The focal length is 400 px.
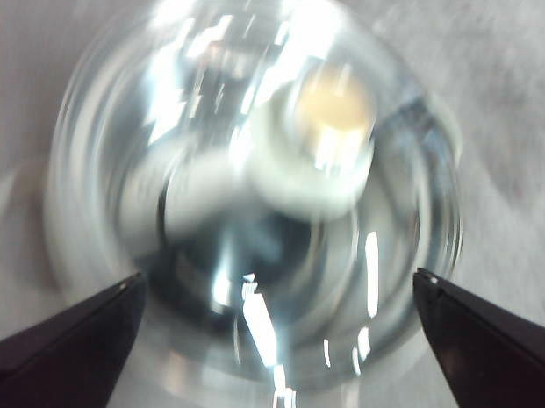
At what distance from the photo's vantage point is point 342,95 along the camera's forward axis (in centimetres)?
18.4

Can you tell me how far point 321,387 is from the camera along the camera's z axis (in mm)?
207

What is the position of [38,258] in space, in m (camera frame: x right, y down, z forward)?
(-0.177, 0.041, 0.307)

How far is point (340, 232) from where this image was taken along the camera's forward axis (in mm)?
329

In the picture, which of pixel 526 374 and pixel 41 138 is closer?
pixel 526 374

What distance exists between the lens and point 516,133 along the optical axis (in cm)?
51.4

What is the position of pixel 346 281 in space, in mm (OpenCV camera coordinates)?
(57, 59, 306)

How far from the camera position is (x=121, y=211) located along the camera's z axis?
0.801 feet

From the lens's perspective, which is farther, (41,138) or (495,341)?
(41,138)

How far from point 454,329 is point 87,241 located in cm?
16.0

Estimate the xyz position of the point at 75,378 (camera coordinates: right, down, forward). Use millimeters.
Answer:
(-46, 41, 94)

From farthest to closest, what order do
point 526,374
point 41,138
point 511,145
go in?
point 511,145 > point 41,138 > point 526,374

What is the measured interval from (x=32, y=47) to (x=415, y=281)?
0.384 meters

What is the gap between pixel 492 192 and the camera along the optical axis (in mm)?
468

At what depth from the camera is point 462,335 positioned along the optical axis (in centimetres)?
10.3

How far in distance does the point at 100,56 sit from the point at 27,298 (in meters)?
0.189

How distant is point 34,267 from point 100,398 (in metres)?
0.240

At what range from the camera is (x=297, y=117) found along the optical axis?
176 millimetres

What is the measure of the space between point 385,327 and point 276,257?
107 mm

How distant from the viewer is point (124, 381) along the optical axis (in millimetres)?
297

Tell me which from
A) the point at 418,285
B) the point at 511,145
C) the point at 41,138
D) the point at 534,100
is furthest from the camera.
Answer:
the point at 534,100

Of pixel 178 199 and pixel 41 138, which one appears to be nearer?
pixel 178 199

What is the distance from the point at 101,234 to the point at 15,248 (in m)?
0.156
